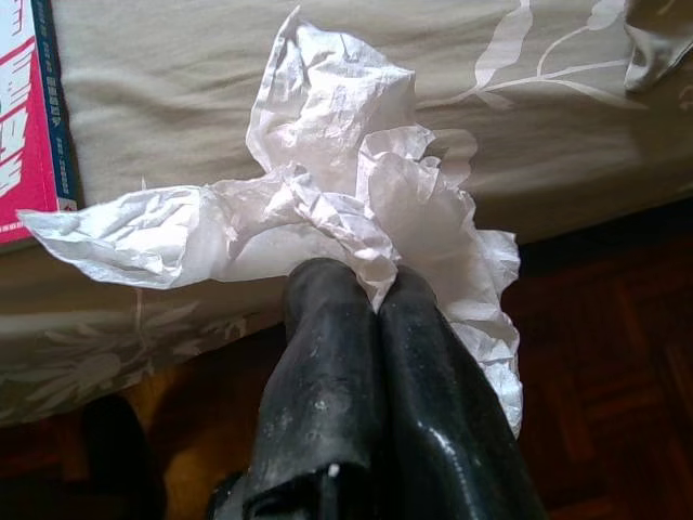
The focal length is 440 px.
Q1. Nearer to camera: the crumpled white tissue at <325, 207>, or pixel <559, 416>?
a. the crumpled white tissue at <325, 207>
b. pixel <559, 416>
A1. a

Q2. Is the distance from the camera to pixel <648, 50> greater than the distance to pixel <384, 312>?
a. Yes
b. No
A2. a

Q3. What is the depth value of pixel <171, 226>?
a. 56 mm
b. 184 mm
c. 102 mm
d. 333 mm
A3. c

Q4. What's the depth to pixel <371, 106>?
a. 114 mm
b. 233 mm
A4. a

Q5. What is the distance between the camera and pixel <644, 91>?
a. 387 mm
b. 258 mm
A5. b

Q6. What's the camera depth reading for pixel <354, 285>?
a. 51 mm
b. 74 mm
c. 109 mm
A6. b

